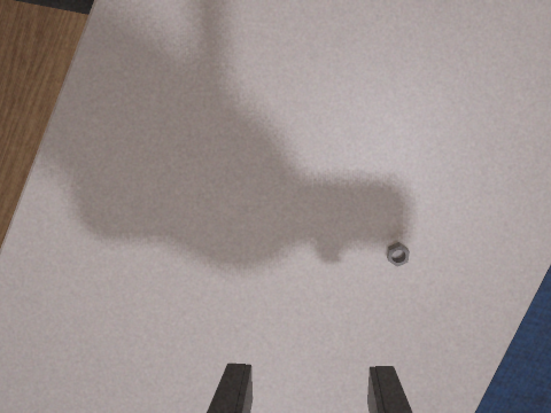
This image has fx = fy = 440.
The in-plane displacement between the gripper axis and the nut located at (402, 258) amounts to 45 mm to the right and 10 mm up.
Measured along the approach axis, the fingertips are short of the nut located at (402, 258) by 77 mm.
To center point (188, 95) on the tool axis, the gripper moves 55 mm to the left and 87 mm up.
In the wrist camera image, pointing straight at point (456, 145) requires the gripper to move up.
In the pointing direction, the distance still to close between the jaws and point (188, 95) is 80 mm.
